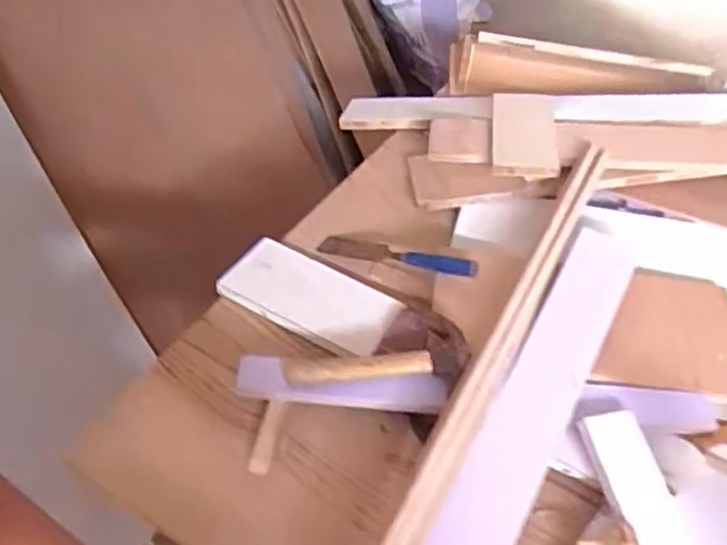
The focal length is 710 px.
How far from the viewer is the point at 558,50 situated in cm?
128.3

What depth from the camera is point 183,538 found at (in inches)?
29.46

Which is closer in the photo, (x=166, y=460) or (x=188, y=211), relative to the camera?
(x=166, y=460)

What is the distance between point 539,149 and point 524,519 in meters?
0.596

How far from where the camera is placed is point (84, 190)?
1.437 m

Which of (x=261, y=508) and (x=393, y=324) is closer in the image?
(x=261, y=508)

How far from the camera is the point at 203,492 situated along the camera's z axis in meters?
0.774

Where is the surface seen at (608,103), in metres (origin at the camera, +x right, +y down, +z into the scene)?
(0.412, -0.285, 1.188)

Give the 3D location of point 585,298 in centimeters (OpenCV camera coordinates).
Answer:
(27.8, 3.2, 88.5)

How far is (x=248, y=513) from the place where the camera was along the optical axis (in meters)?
0.747

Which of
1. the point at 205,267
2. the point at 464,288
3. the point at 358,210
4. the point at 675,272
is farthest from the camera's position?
the point at 205,267

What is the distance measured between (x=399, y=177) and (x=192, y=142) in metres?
0.689

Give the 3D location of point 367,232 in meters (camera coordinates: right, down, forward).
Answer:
(0.006, -0.060, 1.069)

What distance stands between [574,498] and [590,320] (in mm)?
213

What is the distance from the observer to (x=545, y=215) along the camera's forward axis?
107.1 cm

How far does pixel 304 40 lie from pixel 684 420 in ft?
4.865

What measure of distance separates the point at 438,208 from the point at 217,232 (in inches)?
25.66

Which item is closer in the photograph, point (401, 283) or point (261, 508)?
point (261, 508)

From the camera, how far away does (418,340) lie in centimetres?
86.0

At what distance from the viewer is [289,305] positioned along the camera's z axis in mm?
927

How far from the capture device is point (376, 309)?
0.920 meters

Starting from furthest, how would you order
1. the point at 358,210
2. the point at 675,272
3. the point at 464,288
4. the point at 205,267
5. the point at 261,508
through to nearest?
the point at 205,267 → the point at 358,210 → the point at 675,272 → the point at 464,288 → the point at 261,508

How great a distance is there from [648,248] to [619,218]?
7.2cm
